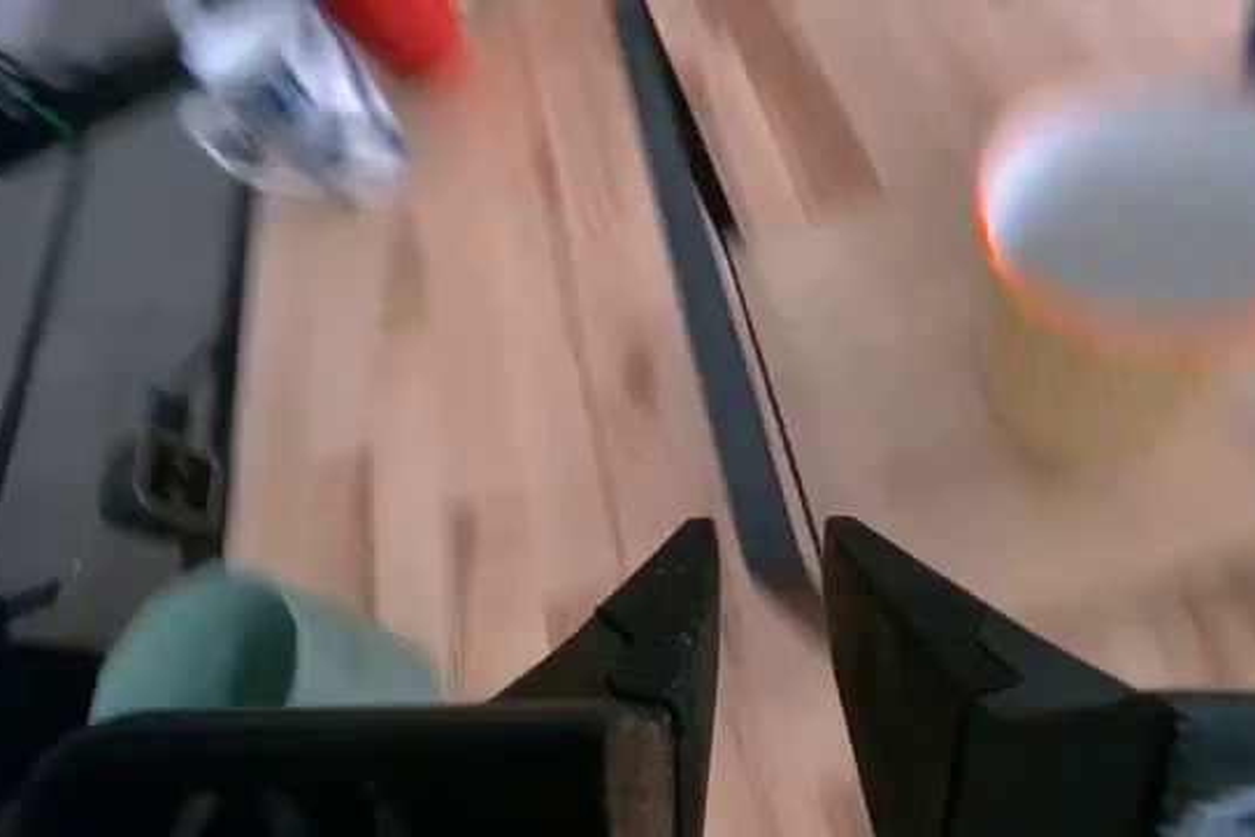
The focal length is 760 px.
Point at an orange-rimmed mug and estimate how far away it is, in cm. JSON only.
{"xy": [1230, 175], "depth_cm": 19.0}
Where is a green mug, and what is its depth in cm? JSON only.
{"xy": [233, 642], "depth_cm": 30.2}
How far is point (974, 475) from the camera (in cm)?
27.4
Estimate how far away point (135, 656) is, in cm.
27.7
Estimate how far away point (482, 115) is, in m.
0.523
